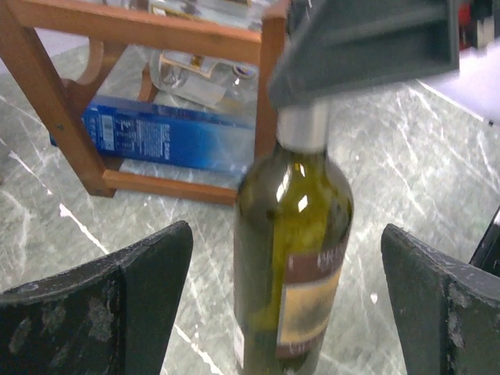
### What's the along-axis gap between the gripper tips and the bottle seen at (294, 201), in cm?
2.8 centimetres

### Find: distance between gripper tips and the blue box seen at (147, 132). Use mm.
305 millimetres

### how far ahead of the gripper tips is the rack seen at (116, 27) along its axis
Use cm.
15.6 centimetres

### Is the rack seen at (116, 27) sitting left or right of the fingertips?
Left

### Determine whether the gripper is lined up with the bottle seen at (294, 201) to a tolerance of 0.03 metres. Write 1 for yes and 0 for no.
1

